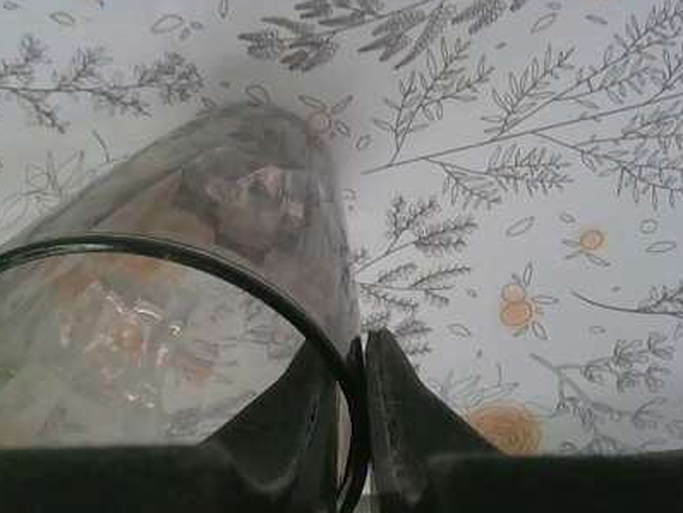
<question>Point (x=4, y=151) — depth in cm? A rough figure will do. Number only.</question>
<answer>26</answer>
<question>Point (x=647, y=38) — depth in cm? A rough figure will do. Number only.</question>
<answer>23</answer>
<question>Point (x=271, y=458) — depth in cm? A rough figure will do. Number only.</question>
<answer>8</answer>
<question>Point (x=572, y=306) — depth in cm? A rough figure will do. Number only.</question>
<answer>28</answer>
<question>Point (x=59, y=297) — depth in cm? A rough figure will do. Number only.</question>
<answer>16</answer>
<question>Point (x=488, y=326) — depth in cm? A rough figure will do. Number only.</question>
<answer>28</answer>
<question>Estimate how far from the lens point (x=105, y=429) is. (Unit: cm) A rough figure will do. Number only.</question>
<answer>16</answer>
